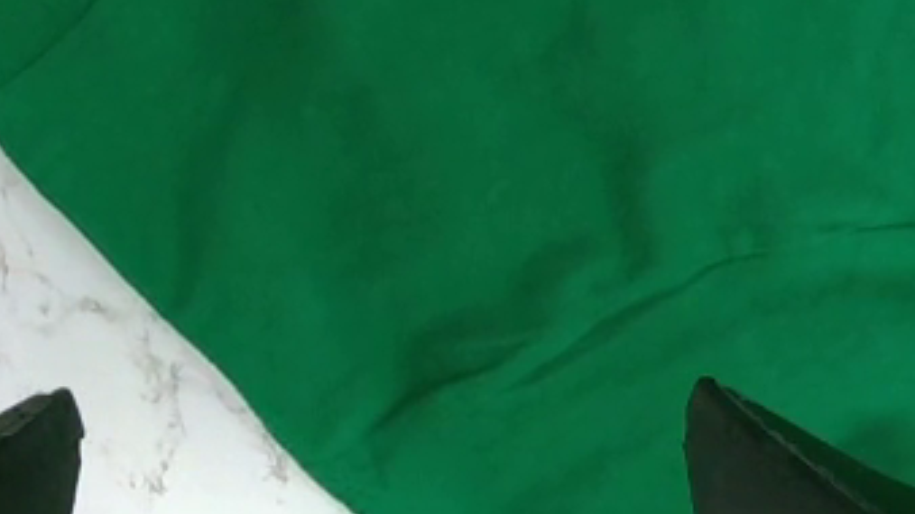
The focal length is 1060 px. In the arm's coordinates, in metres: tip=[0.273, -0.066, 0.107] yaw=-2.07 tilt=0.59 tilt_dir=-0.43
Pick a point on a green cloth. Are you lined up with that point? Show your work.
Green cloth: pixel (531, 31)
Where the gripper would land: (403, 245)
Offset right in the image: about 0.027 m
Offset up in the image: about 0.047 m
Image right, in the arm's axes = (cos(yaw), sin(yaw)) = (cos(-2.07), sin(-2.07)) = (-0.479, -0.878)
Image up, in the arm's axes = (-sin(yaw), cos(yaw)) = (0.878, -0.479)
Move = offset right * image right + offset up * image up = 0.027 * (-0.479, -0.878) + 0.047 * (0.878, -0.479) = (0.028, -0.046) m
New position = tip + move = (0.273, -0.066) + (0.028, -0.046) = (0.301, -0.112) m
Distance to move = sqrt(0.028^2 + (-0.046)^2) = 0.054 m
Lined up (within 0.02 m)? 0.054 >= 0.02, so no
